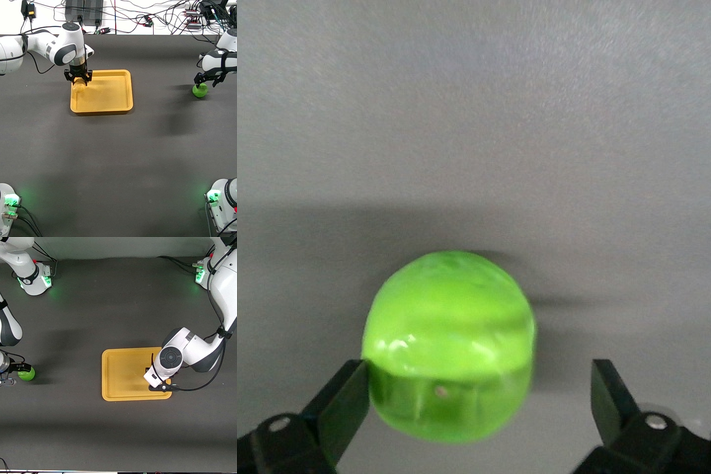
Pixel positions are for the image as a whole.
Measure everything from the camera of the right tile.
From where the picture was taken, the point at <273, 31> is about 177 millimetres away.
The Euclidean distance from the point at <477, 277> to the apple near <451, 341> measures 28 millimetres.
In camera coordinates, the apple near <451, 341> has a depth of 136 millimetres.
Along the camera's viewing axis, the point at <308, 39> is 177 millimetres out.
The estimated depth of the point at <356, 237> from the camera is 199 millimetres.
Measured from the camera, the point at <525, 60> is 175 millimetres away.
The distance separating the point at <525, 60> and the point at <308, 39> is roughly 99 millimetres.
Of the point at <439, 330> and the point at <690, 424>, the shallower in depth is the point at <439, 330>.
